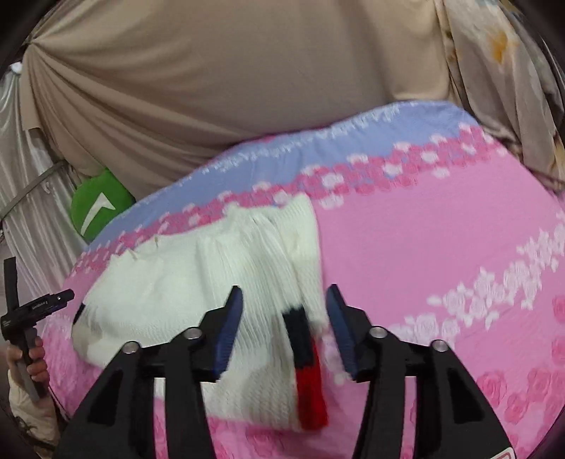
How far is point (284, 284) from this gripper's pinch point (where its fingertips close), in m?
0.065

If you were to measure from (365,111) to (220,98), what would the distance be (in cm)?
40.0

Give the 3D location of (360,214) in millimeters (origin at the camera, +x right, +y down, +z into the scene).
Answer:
(101, -32, 279)

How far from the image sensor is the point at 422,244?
21.2 cm

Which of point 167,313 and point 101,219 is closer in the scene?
point 167,313

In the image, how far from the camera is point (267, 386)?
14.9 cm

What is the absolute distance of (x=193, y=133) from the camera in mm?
568

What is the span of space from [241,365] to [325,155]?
390 millimetres

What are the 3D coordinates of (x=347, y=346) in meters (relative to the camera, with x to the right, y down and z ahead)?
(0.026, 0.044, 0.079)

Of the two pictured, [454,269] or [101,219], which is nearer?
[454,269]

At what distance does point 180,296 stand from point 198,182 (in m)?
0.383

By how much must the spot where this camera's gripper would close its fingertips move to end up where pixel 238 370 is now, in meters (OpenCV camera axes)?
(-0.043, 0.082, 0.037)

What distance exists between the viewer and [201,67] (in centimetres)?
39.5

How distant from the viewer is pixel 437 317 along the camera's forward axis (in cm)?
15.2

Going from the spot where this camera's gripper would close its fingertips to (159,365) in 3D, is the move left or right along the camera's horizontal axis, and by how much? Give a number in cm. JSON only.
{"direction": "left", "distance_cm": 4.9}

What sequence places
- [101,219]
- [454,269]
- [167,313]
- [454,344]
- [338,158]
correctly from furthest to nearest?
[101,219] → [338,158] → [167,313] → [454,269] → [454,344]

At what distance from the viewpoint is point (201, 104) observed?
0.485 metres

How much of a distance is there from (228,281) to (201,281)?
0.046 meters

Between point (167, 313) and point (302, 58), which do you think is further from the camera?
point (302, 58)

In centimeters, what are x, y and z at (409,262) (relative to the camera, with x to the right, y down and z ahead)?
(13.1, 2.6, 20.3)

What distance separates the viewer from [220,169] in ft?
1.760

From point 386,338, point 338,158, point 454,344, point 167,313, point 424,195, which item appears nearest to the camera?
point 386,338

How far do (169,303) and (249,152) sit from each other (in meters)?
0.451

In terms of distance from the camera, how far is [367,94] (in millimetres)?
469

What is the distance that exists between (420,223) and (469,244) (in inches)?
2.77

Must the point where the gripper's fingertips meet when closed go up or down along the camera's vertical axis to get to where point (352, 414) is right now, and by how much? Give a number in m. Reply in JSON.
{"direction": "down", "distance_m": 0.102}

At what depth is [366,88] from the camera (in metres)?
0.457
